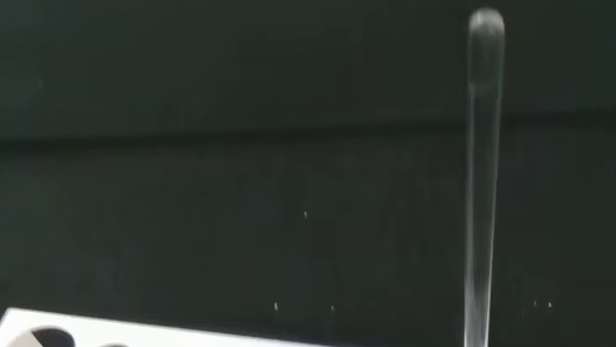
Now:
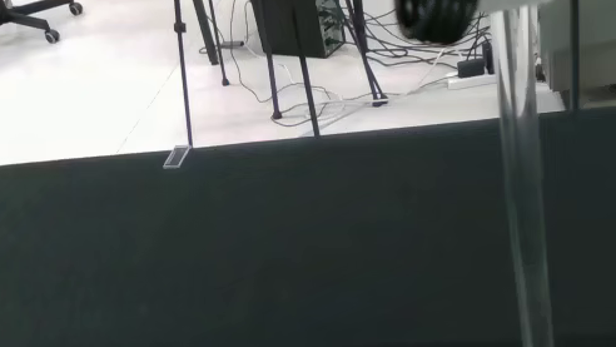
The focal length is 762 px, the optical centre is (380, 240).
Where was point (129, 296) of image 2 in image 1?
[22, 64]
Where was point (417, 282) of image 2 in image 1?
[346, 56]
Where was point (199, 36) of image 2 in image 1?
out of view
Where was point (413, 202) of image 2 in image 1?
out of view
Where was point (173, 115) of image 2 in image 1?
out of view
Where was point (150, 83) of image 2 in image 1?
out of view
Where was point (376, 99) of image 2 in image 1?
out of view
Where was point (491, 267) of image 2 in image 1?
[425, 40]
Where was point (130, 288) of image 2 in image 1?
[22, 55]
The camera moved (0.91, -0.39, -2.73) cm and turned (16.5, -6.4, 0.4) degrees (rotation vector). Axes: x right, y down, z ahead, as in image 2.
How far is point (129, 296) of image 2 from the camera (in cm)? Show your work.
Same point in image 1: (22, 64)
Lens distortion: small
Without the rotation = (22, 64) rotated by (-16.5, 6.4, -0.4) degrees = (128, 292)
Disparity in y = 292 − 296 = -4 px, too small to triangulate
Estimated depth ≈ 62.6 cm
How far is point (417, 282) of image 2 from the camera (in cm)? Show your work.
Same point in image 1: (346, 56)
Lens distortion: small
Without the rotation = (346, 56) rotated by (-16.5, 6.4, -0.4) degrees = (431, 279)
Disparity in x = 431 − 417 = 14 px
Pixels from centre = 431 − 380 = 51 px
Depth = (focal length × move right − pixels from centre × move ahead) ÷ disparity = (762 × 0.91 − 51 × (-2.73)) ÷ 14 = (693.42 − (-139.23)) ÷ 14 = 832.65 ÷ 14 = 59.5 cm
